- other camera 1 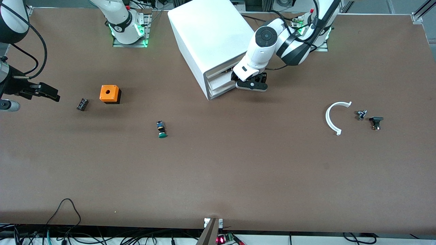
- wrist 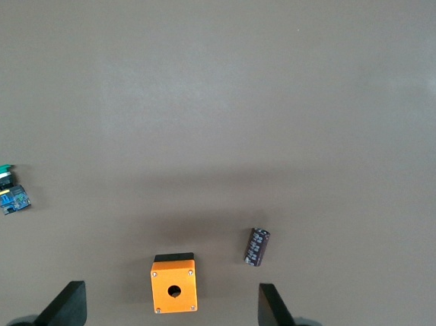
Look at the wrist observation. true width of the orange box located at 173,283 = 7 centimetres
